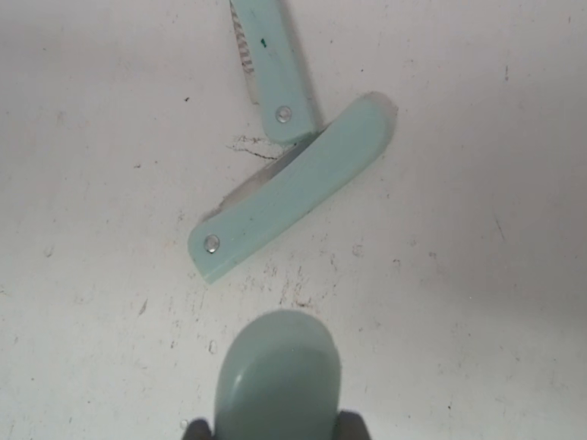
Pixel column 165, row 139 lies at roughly 21.8 centimetres from the camera.
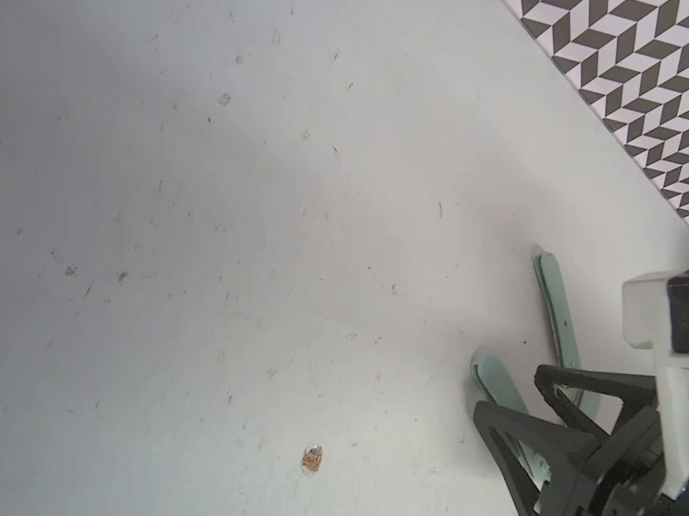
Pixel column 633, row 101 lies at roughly 45.2 centimetres from the camera.
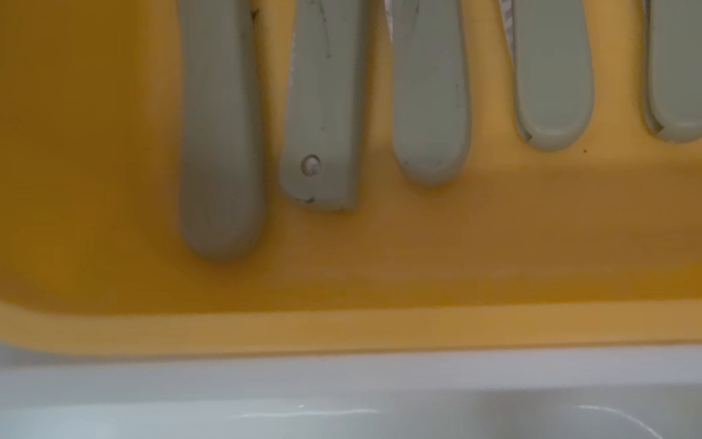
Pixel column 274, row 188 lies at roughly 13.7 centimetres from the camera.
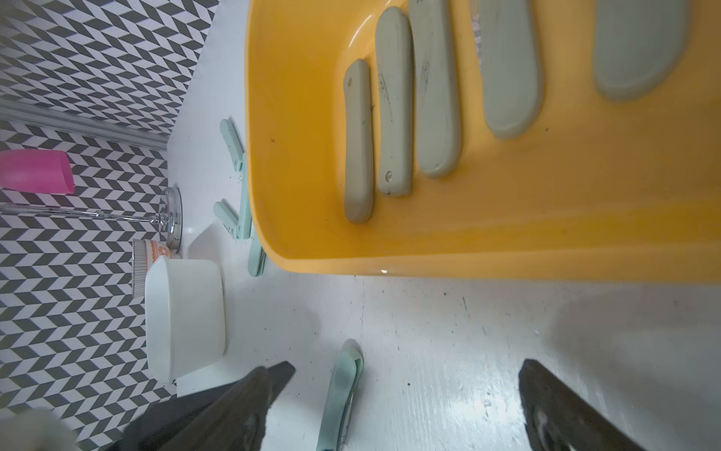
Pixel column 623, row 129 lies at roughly 8.8 centimetres from the camera.
